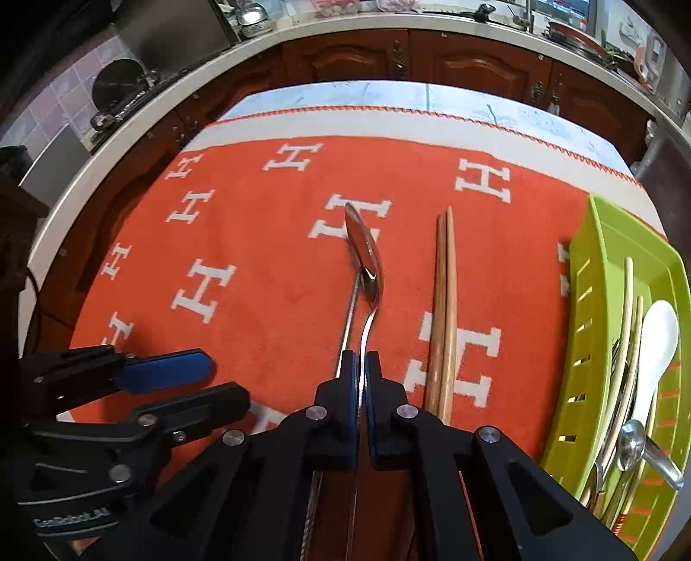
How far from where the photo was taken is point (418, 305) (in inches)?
5.75

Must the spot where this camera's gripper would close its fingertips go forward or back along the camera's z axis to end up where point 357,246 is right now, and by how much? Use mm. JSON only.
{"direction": "forward", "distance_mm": 29}

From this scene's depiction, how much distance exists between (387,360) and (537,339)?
0.09 meters

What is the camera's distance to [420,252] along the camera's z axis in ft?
0.53

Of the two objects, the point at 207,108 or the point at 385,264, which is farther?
the point at 207,108

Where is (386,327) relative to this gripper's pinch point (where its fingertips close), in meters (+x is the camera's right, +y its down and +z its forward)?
(0.015, -0.020, 0.014)

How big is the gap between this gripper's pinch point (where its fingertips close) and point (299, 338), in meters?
0.04

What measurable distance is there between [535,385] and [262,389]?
5.98 inches

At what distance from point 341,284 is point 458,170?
13.9cm

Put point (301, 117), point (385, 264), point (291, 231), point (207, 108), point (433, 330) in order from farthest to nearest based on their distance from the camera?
1. point (207, 108)
2. point (301, 117)
3. point (291, 231)
4. point (385, 264)
5. point (433, 330)

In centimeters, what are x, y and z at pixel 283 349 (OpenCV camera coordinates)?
(-4.2, 3.0, 14.4)

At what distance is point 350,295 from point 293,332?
3.9 cm

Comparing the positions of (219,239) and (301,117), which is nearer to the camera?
(219,239)

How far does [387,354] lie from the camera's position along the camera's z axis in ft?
0.45

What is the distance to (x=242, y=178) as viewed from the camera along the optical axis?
8.74 inches

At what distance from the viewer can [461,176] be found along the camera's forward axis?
0.615ft

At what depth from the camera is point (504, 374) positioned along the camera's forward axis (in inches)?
4.81

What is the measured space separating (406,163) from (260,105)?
303 millimetres

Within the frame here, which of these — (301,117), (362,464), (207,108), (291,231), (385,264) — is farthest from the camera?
(207,108)

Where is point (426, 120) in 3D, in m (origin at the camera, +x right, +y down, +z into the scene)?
(0.074, -0.187, 0.230)

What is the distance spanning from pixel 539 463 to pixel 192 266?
0.887ft

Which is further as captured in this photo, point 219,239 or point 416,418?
point 219,239

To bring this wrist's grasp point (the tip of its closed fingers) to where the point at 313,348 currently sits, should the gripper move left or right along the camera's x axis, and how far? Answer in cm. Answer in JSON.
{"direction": "left", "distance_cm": 2.5}

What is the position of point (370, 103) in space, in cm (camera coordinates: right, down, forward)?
(1.7, -24.6, 27.2)

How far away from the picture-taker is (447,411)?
11.4 cm

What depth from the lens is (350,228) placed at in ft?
0.55

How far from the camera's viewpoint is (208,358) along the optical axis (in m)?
0.13
